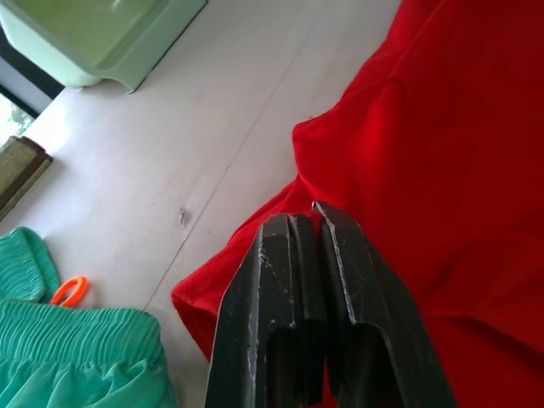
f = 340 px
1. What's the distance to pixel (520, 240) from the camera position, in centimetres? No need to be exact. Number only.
12
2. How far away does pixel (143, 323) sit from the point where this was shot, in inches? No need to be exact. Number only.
6
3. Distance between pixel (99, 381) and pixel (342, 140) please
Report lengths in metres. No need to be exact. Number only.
0.15
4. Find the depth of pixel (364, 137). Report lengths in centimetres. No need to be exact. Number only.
15
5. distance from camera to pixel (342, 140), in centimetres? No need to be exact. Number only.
16
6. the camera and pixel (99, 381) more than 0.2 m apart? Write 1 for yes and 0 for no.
0
